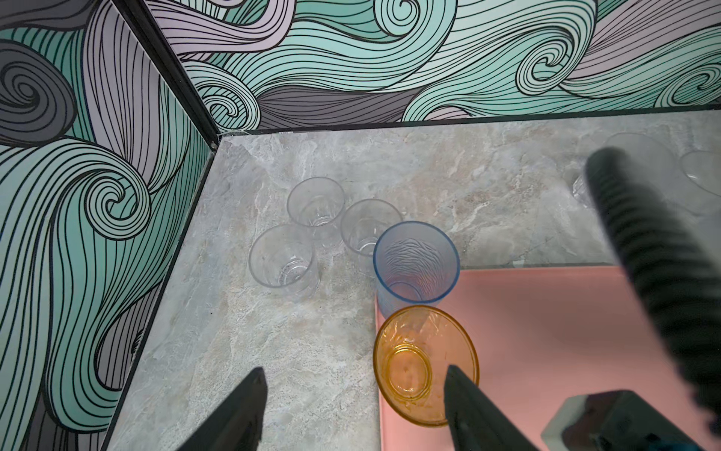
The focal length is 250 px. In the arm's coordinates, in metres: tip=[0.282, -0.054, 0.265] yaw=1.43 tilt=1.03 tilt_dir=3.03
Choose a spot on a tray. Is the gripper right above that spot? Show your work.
Tray: pixel (559, 329)
Where the gripper would land: (368, 390)
Gap right in the picture ≈ 0.257 m
Gap up in the picture ≈ 0.063 m
Picture right, in the arm's axes = (cos(yaw), sin(yaw)) = (cos(1.43), sin(1.43)) = (0.140, 0.990)
Picture up, in the arm's axes = (-sin(yaw), cos(yaw)) = (-0.990, 0.140)
Move = gap right × picture right + gap up × picture up = 0.257 × (0.140, 0.990) + 0.063 × (-0.990, 0.140) = (-0.026, 0.263) m
New position = tip + move = (0.282, -0.054) + (-0.026, 0.263) = (0.256, 0.209) m
Length of the move = √((-0.026)² + 0.263²) = 0.264 m
Lined up (within 0.02 m)? 0.264 ≥ 0.02, so no
